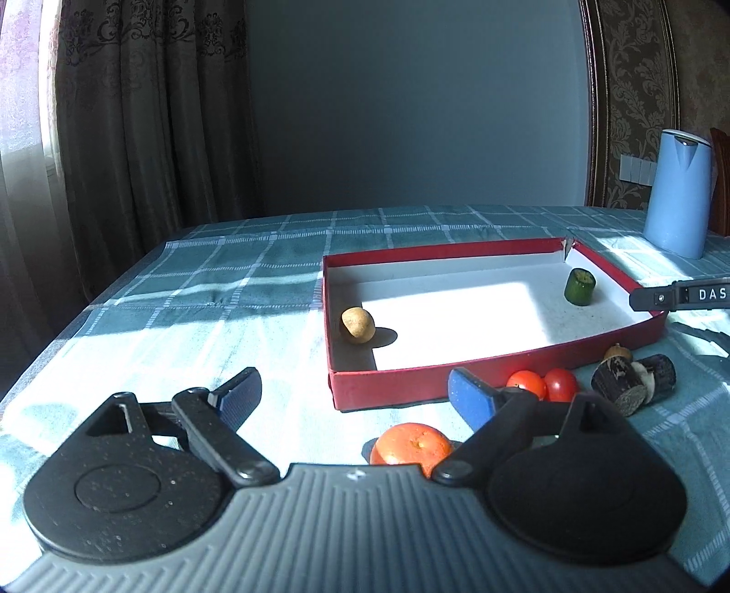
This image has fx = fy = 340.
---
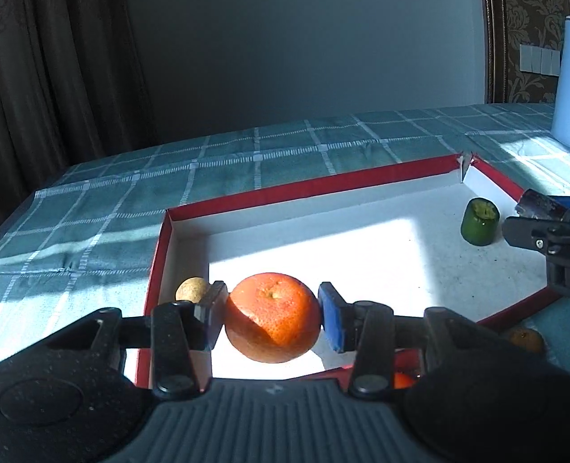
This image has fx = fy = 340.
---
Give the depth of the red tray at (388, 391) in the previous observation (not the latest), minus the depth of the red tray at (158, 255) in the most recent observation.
-3.5cm

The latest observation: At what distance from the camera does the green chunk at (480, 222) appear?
Roughly 24.0cm

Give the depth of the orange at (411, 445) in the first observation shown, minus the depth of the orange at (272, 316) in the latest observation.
2.8cm

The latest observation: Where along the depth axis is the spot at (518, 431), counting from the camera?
Roughly 4.1cm

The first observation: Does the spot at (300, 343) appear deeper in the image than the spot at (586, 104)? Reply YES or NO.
NO

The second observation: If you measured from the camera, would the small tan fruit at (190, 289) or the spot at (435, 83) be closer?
The small tan fruit at (190, 289)

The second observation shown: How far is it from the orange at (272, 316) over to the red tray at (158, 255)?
Roughly 14.6cm

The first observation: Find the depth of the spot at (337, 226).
Roughly 57.5cm

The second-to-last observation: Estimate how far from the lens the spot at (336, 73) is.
Roughly 105.1cm

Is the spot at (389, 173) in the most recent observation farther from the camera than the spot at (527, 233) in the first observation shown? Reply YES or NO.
NO

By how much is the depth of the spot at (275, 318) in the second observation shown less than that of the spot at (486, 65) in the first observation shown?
77.8cm

